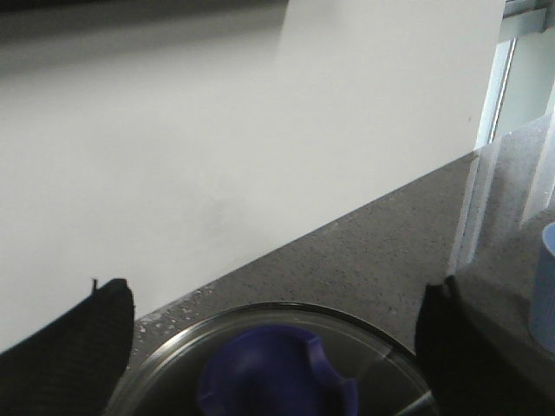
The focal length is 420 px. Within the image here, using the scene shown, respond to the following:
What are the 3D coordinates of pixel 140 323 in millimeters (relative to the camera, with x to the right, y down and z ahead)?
(-141, 138, 439)

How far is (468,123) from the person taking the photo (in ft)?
2.215

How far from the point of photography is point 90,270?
1.276 ft

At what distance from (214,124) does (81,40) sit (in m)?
0.133

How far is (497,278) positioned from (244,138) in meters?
0.312

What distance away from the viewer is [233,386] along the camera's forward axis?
17.0 cm

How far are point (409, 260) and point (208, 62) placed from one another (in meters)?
0.314

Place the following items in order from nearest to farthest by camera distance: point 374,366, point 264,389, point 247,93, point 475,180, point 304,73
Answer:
point 264,389, point 374,366, point 247,93, point 304,73, point 475,180

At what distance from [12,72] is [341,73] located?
0.314m

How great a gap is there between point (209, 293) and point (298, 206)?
146 mm

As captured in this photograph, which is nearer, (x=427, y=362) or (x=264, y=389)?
(x=427, y=362)

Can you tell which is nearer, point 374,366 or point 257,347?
point 257,347

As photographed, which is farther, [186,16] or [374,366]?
[186,16]

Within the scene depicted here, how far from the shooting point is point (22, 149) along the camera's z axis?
31.6 cm

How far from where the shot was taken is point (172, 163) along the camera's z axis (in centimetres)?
39.4

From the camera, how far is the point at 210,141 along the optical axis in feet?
1.341

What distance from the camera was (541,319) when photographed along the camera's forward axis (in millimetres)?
390

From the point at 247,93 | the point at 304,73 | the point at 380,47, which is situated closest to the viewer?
the point at 247,93

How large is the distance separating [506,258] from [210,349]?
0.392m

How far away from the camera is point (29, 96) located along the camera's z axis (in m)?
0.305

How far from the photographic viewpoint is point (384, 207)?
23.12 inches

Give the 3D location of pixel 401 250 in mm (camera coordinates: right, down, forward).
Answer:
(147, 75, 512)

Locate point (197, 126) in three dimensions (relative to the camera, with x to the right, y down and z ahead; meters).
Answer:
(-0.075, -0.057, 0.394)
